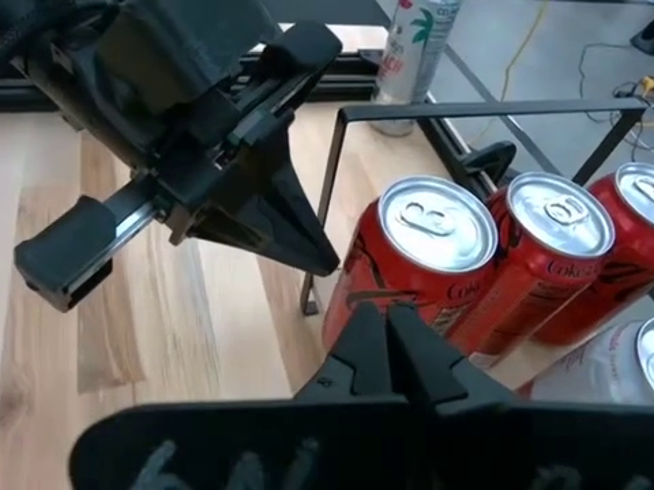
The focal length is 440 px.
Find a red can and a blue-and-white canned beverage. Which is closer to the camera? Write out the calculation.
Red can: pixel (421, 252), depth: about 18.1 cm
Blue-and-white canned beverage: pixel (414, 60), depth: about 43.0 cm
Comparison: 18.1 < 43.0
Closer to the camera: red can
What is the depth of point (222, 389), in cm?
29.3
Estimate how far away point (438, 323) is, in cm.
20.2
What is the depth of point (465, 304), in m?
0.198
